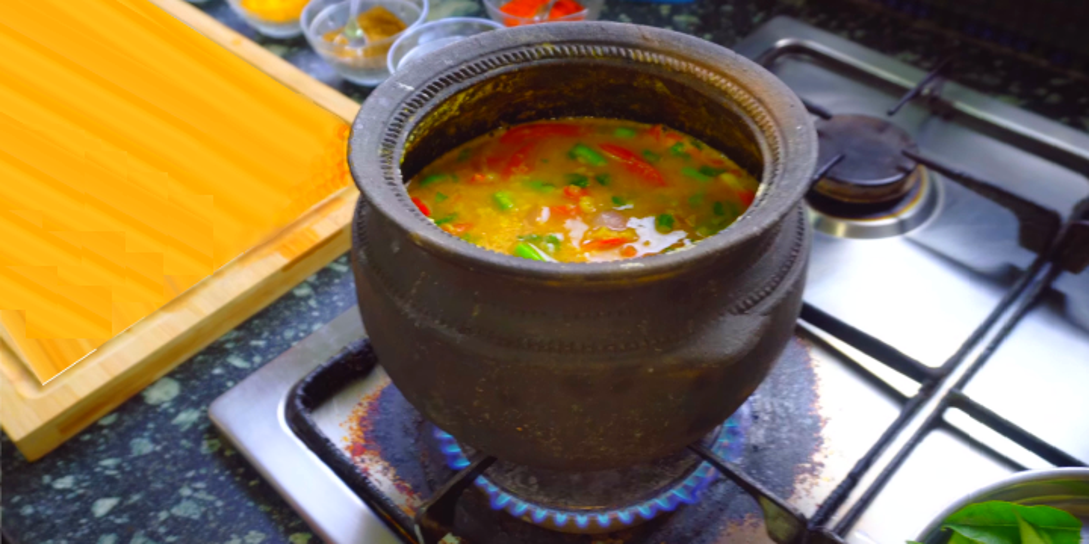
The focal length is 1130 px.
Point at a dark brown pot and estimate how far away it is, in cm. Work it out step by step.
Pixel: (581, 318)
Edges: (377, 345), (812, 141)
Size in pixels = √((812 − 377)² + (345 − 141)²) = 480 px
Physical size ≈ 20.3 cm
Depth = focal length × physical size ÷ size in pixels = 1130 × 20.3 ÷ 480 = 47.8 cm
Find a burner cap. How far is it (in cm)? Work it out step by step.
Pixel: (864, 159)
Edges: (817, 133), (911, 185)
Size in pixels = √((911 − 817)² + (185 − 133)²) = 107 px
Physical size ≈ 6.6 cm
Depth = focal length × physical size ÷ size in pixels = 1130 × 6.6 ÷ 107 = 69.7 cm
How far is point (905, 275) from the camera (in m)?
0.669
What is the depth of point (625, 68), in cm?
54.5
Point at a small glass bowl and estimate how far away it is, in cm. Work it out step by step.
Pixel: (434, 38)
Edges: (387, 58), (495, 21)
Size in pixels = √((495 − 387)² + (58 − 21)²) = 114 px
Physical size ≈ 8.4 cm
Depth = focal length × physical size ÷ size in pixels = 1130 × 8.4 ÷ 114 = 83.3 cm
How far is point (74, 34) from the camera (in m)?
0.848
